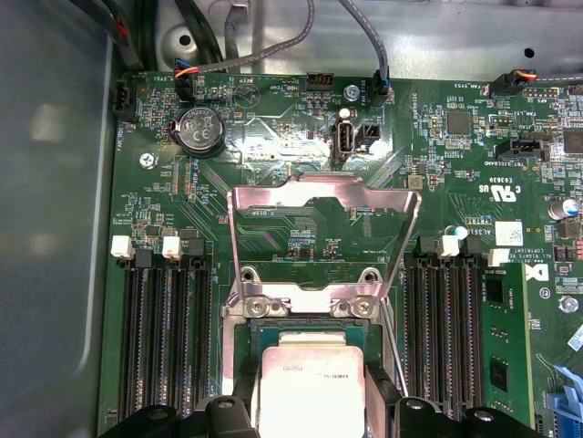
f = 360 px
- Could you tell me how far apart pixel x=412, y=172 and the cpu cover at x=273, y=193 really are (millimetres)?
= 86
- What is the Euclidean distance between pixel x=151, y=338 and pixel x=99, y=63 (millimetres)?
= 122
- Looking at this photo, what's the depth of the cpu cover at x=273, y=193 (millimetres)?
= 113
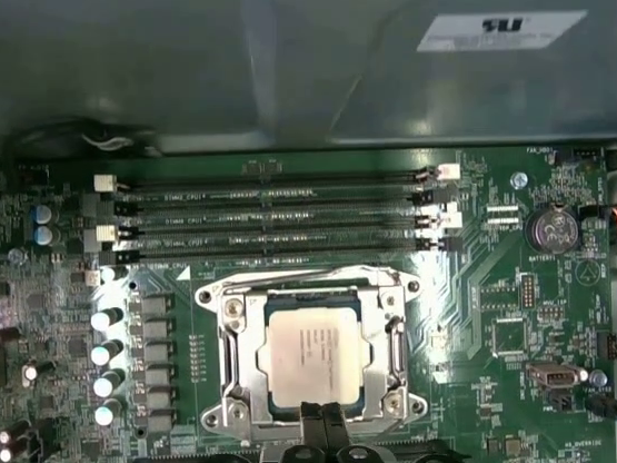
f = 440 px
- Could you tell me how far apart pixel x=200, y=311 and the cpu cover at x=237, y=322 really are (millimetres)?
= 18
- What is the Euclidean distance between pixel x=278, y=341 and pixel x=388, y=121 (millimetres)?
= 101
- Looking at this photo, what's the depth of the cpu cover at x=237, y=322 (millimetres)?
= 192
